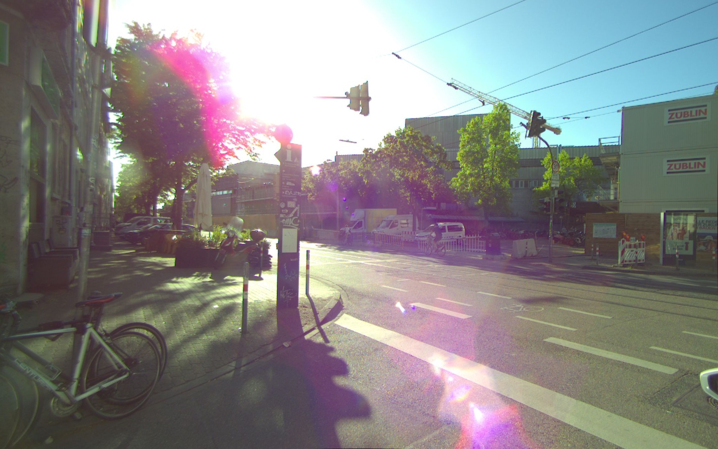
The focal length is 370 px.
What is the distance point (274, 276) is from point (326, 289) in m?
2.34

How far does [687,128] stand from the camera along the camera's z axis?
20849 millimetres

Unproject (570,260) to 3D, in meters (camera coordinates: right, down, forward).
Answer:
(10.28, 1.58, 18.13)

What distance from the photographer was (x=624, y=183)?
22.6 meters

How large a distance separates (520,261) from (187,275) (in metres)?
14.1

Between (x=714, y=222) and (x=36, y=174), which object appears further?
(x=714, y=222)

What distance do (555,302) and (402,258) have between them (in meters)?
9.61

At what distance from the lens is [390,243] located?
1222 inches

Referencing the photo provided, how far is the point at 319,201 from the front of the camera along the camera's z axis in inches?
2162

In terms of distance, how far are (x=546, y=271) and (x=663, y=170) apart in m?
14.4

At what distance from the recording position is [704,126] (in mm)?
20439

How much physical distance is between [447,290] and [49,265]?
25.9ft

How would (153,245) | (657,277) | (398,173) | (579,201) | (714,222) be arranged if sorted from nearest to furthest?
(657,277) < (153,245) < (714,222) < (398,173) < (579,201)

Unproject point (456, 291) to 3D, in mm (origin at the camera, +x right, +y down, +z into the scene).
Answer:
(2220, 1436, 8602)

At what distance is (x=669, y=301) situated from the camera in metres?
7.98

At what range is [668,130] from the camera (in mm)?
21374

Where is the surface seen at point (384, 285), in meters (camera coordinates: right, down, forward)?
(0.58, 1.42, 9.35)

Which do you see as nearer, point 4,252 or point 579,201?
point 4,252

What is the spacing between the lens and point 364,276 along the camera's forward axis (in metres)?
11.3

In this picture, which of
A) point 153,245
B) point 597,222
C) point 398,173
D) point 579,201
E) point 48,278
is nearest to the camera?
point 48,278

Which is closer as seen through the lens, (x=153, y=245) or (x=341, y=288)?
(x=341, y=288)

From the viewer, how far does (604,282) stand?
1081 centimetres

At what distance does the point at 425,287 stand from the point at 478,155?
37.9 m
